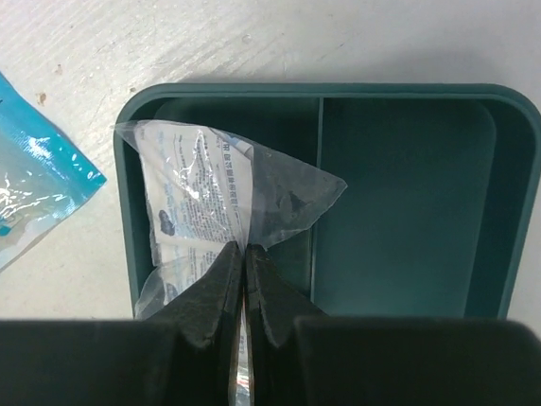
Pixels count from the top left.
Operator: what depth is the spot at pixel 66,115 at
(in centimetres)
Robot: 18.1 cm.
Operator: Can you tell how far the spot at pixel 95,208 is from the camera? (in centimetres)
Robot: 19.5 cm.
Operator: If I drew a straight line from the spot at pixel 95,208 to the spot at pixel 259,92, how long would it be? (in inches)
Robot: 4.0 in.
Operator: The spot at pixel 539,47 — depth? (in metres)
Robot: 0.162 m.
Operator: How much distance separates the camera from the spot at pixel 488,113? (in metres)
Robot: 0.170 m.
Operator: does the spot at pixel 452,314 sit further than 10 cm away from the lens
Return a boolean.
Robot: True
